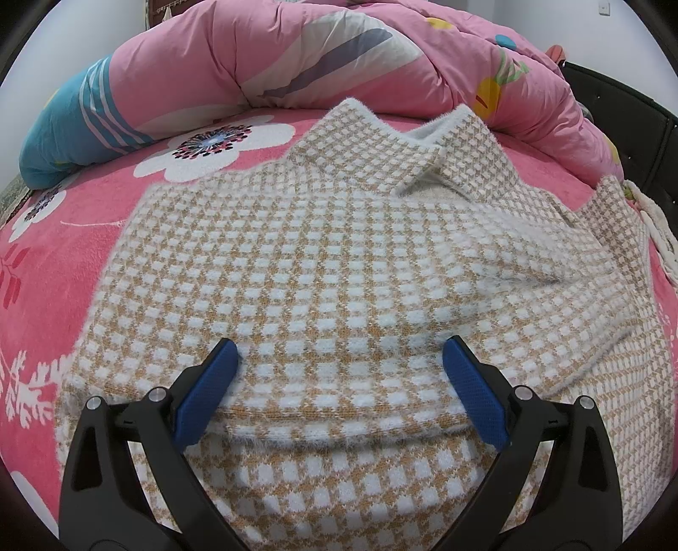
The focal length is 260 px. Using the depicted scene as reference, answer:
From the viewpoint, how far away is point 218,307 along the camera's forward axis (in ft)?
0.400

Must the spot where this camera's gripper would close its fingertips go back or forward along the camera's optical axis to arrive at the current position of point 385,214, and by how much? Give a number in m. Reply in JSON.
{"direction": "forward", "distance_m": 0.043}

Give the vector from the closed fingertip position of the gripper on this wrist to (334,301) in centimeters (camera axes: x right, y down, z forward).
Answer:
(-0.3, -2.0, -0.8)

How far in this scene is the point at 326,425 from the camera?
0.082 meters

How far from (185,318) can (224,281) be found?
0.101 feet

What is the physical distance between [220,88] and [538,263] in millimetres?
494

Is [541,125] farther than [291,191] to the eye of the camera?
Yes

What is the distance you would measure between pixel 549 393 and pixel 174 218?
0.248m

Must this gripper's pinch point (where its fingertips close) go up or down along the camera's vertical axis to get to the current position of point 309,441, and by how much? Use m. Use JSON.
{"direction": "down", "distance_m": 0.027}

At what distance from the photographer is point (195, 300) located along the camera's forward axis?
124 mm

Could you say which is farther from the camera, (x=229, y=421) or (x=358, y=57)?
(x=358, y=57)

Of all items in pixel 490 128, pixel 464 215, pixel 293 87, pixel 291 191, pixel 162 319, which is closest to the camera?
pixel 162 319

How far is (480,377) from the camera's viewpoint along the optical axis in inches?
2.99

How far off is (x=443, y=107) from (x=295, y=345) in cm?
45.5

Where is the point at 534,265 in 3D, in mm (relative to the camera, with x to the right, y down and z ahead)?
(118, -2, 127)

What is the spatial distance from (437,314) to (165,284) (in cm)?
14.6

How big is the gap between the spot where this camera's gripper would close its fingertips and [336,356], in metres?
0.027

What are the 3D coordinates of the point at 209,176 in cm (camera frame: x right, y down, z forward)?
(-12.5, -8.9, 21.6)

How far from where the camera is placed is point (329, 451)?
83 millimetres

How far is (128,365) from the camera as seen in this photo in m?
0.090

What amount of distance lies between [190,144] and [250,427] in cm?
41.8

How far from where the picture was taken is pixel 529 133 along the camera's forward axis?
0.405 m

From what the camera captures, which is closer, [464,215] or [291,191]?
[464,215]

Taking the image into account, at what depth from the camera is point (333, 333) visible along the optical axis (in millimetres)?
109

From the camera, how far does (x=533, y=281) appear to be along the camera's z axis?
4.93 inches

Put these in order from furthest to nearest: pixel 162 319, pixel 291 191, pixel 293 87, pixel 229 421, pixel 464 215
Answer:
pixel 293 87 > pixel 291 191 > pixel 464 215 > pixel 162 319 > pixel 229 421

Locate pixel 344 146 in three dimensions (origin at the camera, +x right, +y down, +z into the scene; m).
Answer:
(0.003, -0.115, 0.225)
